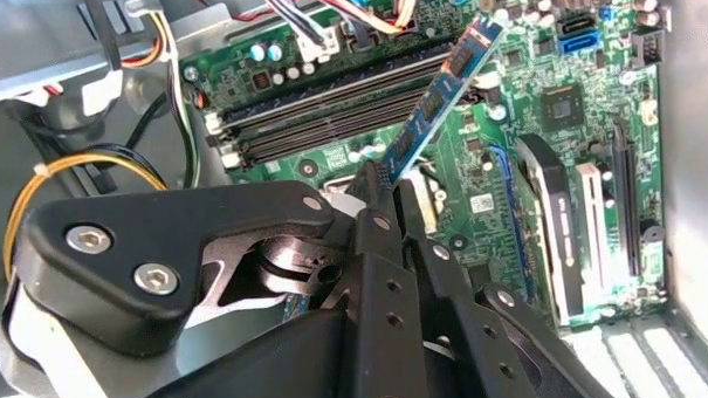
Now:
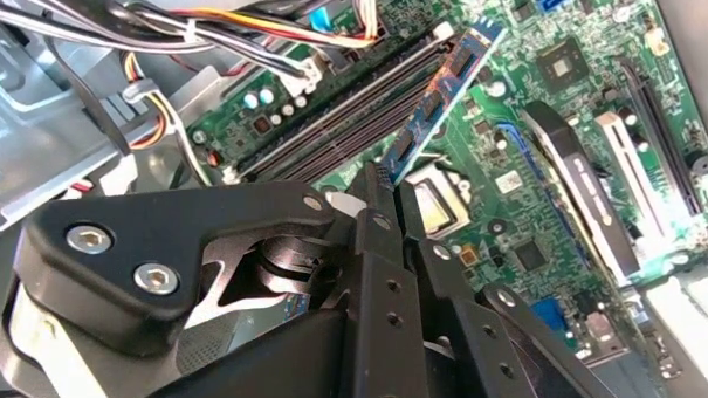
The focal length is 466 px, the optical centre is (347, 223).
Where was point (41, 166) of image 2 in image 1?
[24, 54]
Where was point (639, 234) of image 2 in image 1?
[583, 281]
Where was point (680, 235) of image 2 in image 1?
[615, 291]
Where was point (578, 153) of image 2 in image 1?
[564, 194]
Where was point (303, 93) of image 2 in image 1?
[315, 60]
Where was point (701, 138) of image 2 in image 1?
[657, 209]
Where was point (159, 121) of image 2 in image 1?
[155, 44]
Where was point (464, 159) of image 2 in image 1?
[447, 170]
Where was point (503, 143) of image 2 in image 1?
[489, 165]
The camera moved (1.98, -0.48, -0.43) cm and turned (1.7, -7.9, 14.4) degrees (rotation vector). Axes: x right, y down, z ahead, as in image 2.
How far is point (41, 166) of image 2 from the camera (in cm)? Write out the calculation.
Match in image 1: (24, 54)
Lens distortion: small
Without the rotation = (24, 54) rotated by (-1.7, 7.9, -14.4) degrees = (86, 153)
Disparity in x = 86 - 41 = 45 px
Pixels from centre = 86 - 347 = -261 px
Depth = (focal length * move right - pixels from centre * move ahead) / disparity = (466 * 1.98 - (-261) * (-0.43)) / 45 = (922.68 - 112.23) / 45 = 810.45 / 45 = 18.0 cm
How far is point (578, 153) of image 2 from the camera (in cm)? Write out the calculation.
Match in image 1: (564, 194)
Lens distortion: small
Without the rotation = (564, 194) rotated by (-1.7, 7.9, -14.4) degrees = (633, 141)
Disparity in x = 633 - 578 = 55 px
Pixels from centre = 633 - 347 = 286 px
Depth = (focal length * move right - pixels from centre * move ahead) / disparity = (466 * 1.98 - 286 * (-0.43)) / 55 = (922.68 - (-122.98)) / 55 = 1045.66 / 55 = 19.0 cm
